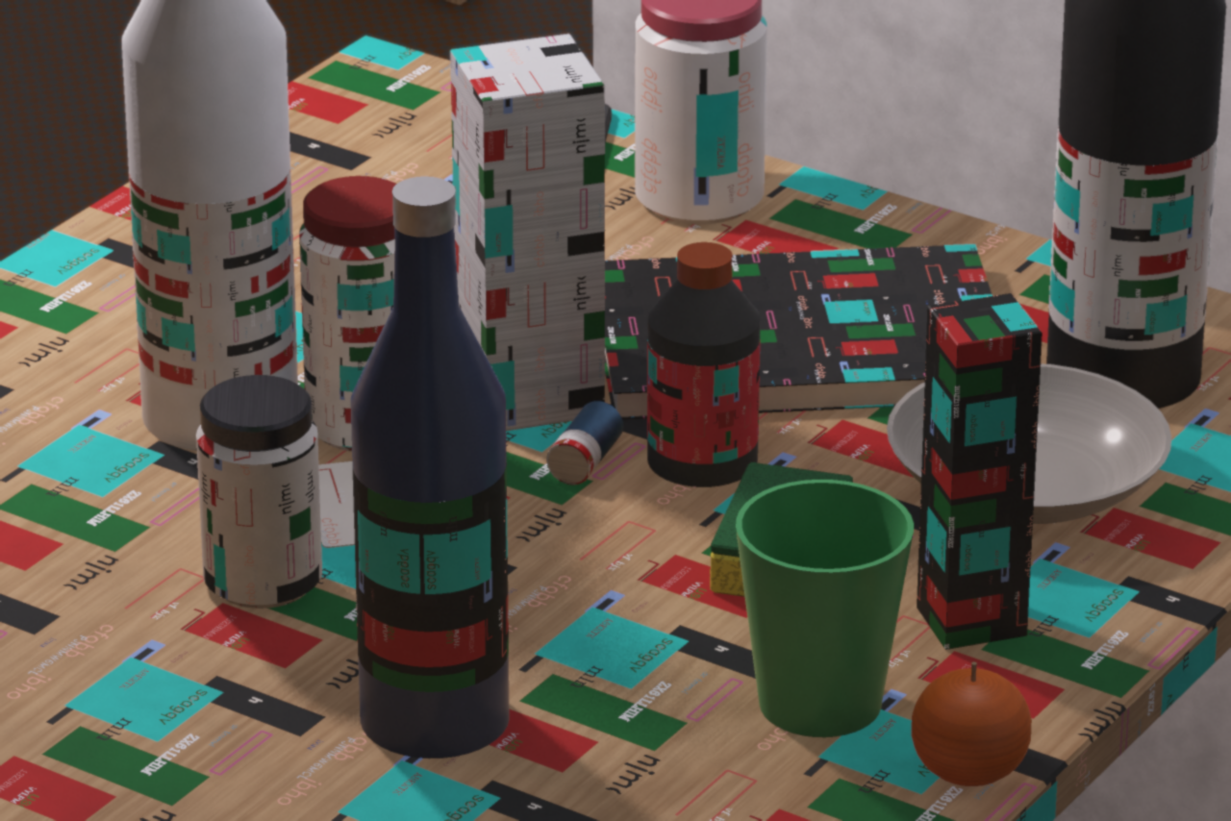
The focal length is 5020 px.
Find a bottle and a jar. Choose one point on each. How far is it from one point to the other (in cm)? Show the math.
Bottle: at (703, 373), depth ~ 271.0 cm
Jar: at (700, 108), depth ~ 296.6 cm
Offset across the image ~ 15.9 cm
Depth offset = 296.6 - 271.0 = 25.6 cm
Straight-line distance = sqrt(offset across the image**2 + depth offset**2) = sqrt(15.9**2 + 25.6**2) = 30.1 cm
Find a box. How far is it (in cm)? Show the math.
Position in the image: (978, 469)
Opposite edges: (973, 644), (985, 297)
Apparent size = sqrt((985 - 973)**2 + (644 - 297)**2) = 347 px
Actual size ~ 18.8 cm
Distance = focal length * actual size / apparent size = 5020 * 18.8 / 347 = 272.0 cm
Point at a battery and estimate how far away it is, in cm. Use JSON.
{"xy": [585, 442], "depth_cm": 274.1}
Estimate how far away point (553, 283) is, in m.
2.76
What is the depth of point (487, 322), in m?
2.76
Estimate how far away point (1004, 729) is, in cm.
246.7
